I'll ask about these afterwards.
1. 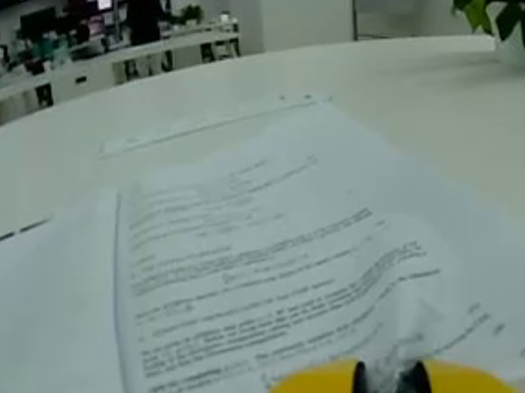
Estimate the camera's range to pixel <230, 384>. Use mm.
121 mm, roughly.
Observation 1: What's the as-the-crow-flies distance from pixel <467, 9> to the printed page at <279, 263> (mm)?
Around 723 mm, point to point.
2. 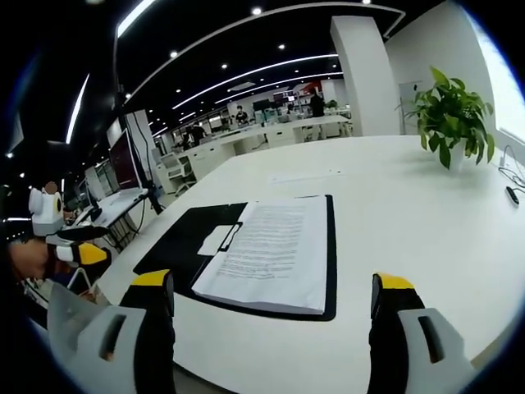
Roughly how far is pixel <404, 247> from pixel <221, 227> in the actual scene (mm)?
The distance is about 406 mm.
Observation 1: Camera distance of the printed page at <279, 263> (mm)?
I'd say 176 mm.
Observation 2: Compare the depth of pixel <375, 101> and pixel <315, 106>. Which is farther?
It would be pixel <315, 106>.
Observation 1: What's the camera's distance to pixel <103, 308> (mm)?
The depth is 170 mm.
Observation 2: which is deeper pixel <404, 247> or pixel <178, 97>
It's pixel <178, 97>.
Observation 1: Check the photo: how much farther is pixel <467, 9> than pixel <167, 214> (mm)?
Just about 394 mm.
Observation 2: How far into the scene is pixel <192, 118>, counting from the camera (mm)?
I'd say 5241 mm.
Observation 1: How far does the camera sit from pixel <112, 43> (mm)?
Maybe 4155 mm.
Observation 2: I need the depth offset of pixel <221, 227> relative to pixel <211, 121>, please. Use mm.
I'd say -5036 mm.
